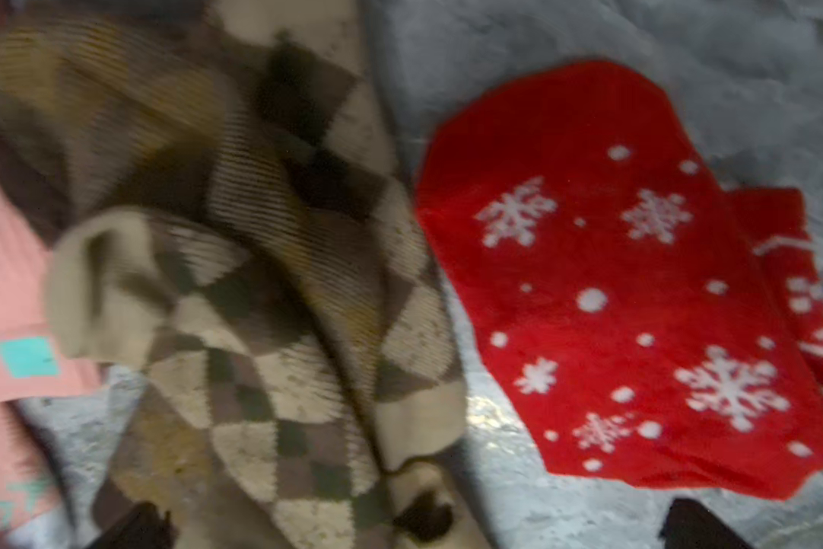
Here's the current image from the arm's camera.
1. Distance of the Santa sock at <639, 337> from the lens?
I'd say 150 mm.
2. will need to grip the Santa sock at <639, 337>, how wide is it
Something like 96 mm.
